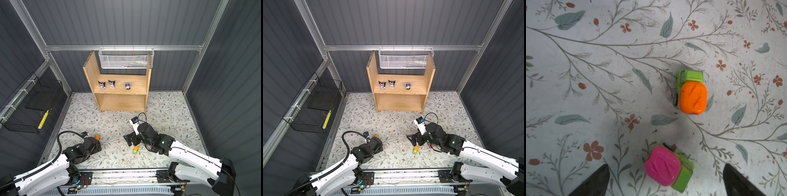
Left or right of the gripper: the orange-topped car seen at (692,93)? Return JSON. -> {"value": "right"}
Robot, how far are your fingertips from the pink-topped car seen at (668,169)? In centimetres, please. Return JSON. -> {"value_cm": 1.0}
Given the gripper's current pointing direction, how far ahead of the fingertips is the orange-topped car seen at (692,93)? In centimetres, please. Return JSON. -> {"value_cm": 3.9}
